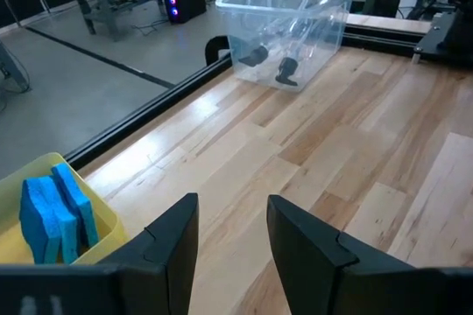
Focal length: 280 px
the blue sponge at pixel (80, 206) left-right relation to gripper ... Left.
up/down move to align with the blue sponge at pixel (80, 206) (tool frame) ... 0.092 m down.
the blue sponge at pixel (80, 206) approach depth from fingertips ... 0.166 m.
